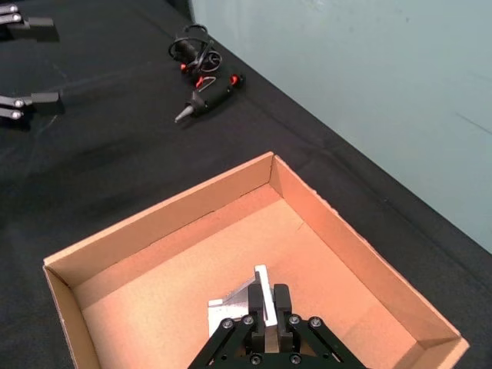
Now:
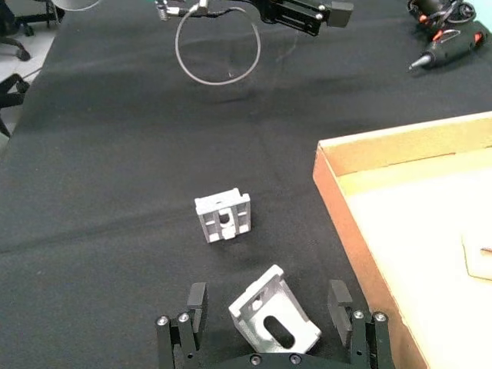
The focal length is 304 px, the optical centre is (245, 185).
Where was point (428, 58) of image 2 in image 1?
[191, 108]
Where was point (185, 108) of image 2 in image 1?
out of view
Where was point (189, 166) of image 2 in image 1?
out of view
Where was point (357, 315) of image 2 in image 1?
out of view
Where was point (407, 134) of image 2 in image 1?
[147, 218]
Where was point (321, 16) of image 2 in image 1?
[20, 113]
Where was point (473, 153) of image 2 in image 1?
[230, 205]
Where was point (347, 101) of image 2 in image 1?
[112, 173]
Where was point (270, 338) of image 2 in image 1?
out of view
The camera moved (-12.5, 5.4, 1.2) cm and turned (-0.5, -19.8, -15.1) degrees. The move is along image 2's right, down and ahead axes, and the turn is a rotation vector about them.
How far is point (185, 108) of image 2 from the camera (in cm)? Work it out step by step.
Same point in image 1: out of view, so can't triangulate
Depth ≈ 32.4 cm
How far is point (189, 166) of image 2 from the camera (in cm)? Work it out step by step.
Same point in image 1: out of view, so can't triangulate
Depth ≈ 27.1 cm
